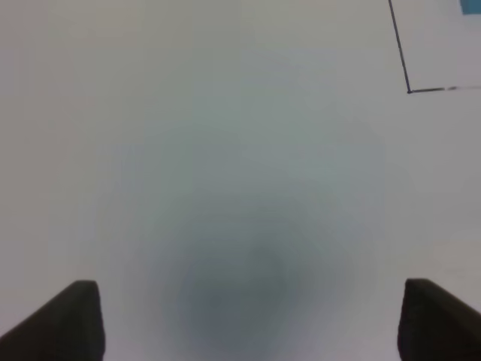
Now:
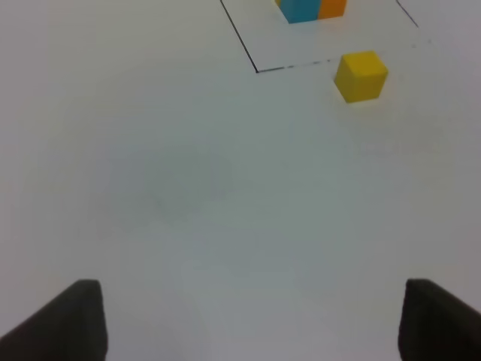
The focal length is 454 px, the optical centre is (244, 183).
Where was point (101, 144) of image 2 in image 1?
[222, 177]
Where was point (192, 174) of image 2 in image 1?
[311, 230]
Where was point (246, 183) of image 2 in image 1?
[366, 251]
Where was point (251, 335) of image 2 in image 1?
out of view
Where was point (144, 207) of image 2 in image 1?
[259, 264]
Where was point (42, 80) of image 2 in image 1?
[165, 79]
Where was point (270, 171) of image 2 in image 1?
[395, 240]
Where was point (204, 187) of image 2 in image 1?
[321, 250]
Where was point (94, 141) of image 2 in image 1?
[214, 172]
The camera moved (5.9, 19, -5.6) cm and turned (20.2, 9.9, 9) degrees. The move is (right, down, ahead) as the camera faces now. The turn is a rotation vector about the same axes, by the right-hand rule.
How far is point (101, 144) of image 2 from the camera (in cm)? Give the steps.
In image 1: (222, 177)
Lens distortion: small
Corrected for the turn = (222, 177) rotated by (-20.2, -9.9, -9) degrees = (150, 356)
Parallax in y = 356 - 144 = 212 px
Pixels from centre = 356 - 183 = 173 px
Depth = (focal length * move down - pixels from centre * move ahead) / parallax = (454 * 19 - 173 * (-5.6)) / 212 = (8626 - (-968.8)) / 212 = 9594.8 / 212 = 45.3 cm
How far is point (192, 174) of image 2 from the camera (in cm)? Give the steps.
In image 1: (311, 230)
Lens distortion: small
Corrected for the turn = (311, 230) rotated by (-20.2, -9.9, -9) degrees = (255, 397)
Parallax in y = 397 - 174 = 223 px
Pixels from centre = 397 - 183 = 214 px
Depth = (focal length * move down - pixels from centre * move ahead) / parallax = (454 * 19 - 214 * (-5.6)) / 223 = (8626 - (-1198.4)) / 223 = 9824.4 / 223 = 44.1 cm
